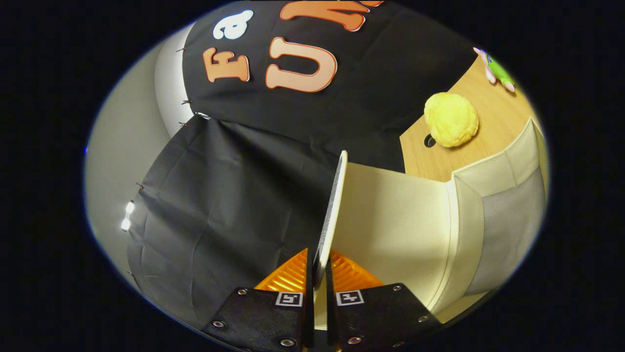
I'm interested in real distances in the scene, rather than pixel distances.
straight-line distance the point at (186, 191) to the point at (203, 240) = 35 cm
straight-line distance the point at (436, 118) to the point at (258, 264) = 89 cm
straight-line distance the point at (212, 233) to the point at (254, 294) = 75 cm
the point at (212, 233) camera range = 61 cm
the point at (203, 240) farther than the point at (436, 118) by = 28 cm
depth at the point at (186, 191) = 69 cm
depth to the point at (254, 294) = 6 cm
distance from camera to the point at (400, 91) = 51 cm
